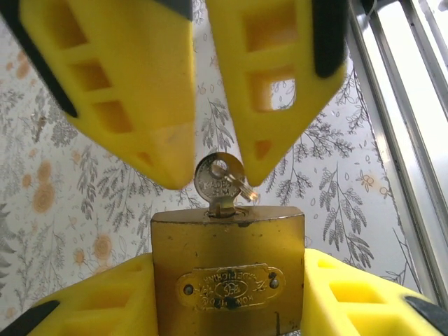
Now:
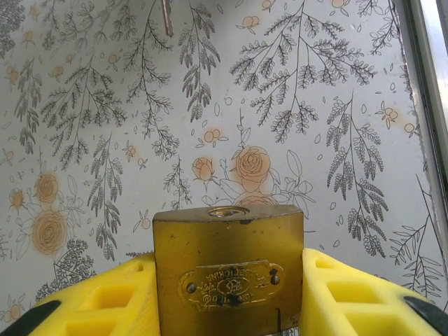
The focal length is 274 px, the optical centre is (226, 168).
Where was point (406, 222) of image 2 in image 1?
[389, 268]
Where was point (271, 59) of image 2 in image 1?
hidden
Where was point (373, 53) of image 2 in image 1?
[350, 133]
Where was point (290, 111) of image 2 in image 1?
[289, 180]
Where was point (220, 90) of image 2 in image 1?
hidden
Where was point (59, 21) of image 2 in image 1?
hidden
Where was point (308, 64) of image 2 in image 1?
[301, 143]
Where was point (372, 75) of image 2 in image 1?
[350, 149]
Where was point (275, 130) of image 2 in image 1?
[279, 196]
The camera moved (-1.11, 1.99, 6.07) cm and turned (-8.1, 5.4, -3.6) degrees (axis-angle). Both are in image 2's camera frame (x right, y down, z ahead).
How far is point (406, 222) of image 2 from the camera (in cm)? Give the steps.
Same point in image 1: (389, 268)
Lens distortion: small
Without the rotation = (389, 268) rotated by (8.1, -5.4, 3.6) degrees = (345, 231)
Disparity in x = 345 - 406 = -61 px
Pixels from centre = 345 - 226 = 119 px
Depth = (focal length × move right - pixels from centre × move ahead) / disparity = (274 × (-1.11) - 119 × 6.07) / (-61) = (-304.14 - 722.33) / (-61) = -1026.47 / (-61) = 16.8 cm
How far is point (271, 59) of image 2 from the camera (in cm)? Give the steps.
Same point in image 1: hidden, so can't triangulate
Estimated depth ≈ 21.3 cm
